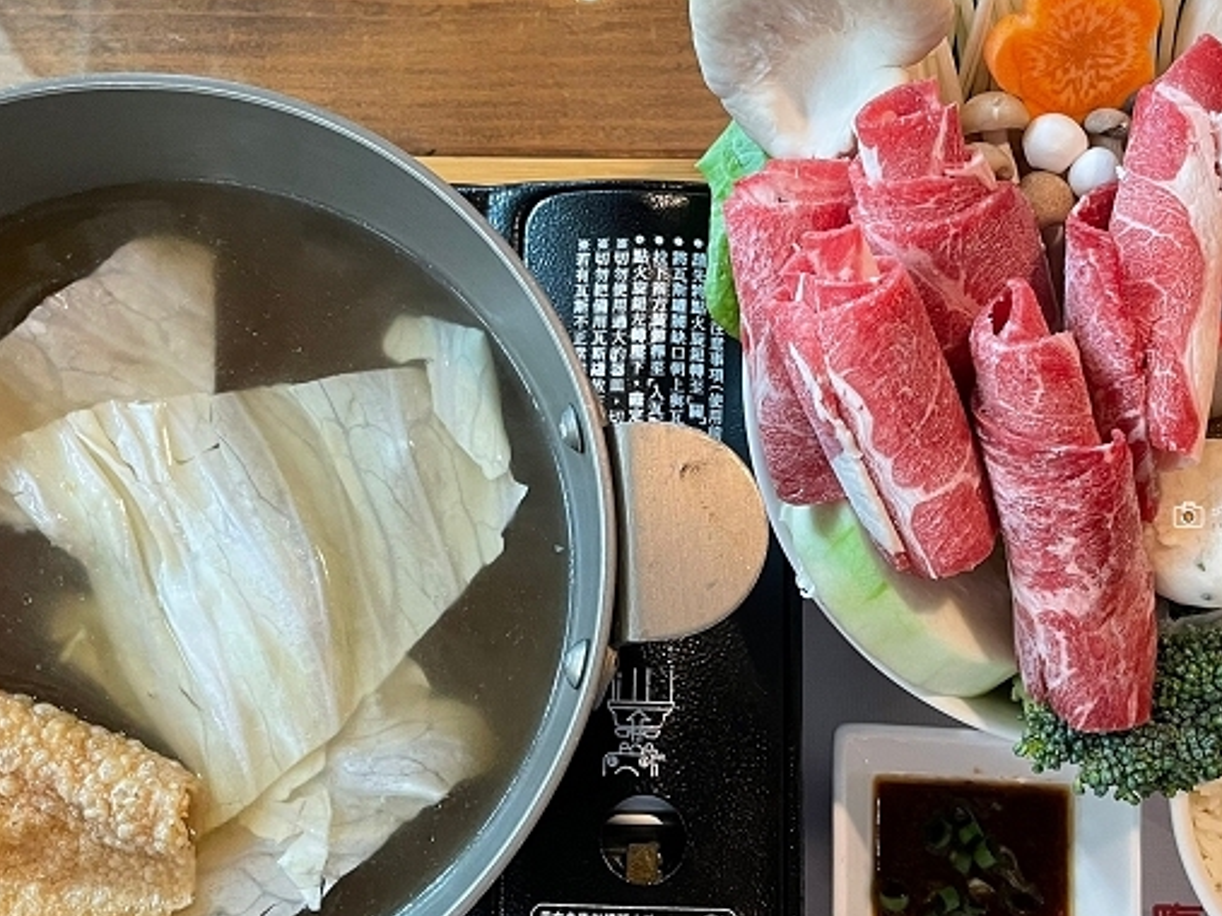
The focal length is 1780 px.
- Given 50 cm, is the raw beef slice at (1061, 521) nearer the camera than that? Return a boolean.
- true
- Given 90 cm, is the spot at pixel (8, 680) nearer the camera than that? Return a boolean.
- true
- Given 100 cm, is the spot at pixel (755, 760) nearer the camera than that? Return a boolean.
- true
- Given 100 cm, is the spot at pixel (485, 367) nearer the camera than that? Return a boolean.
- true
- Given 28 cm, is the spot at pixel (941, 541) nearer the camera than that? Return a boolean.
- false
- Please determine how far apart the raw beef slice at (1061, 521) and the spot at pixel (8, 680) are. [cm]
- They're about 28.4 cm apart.
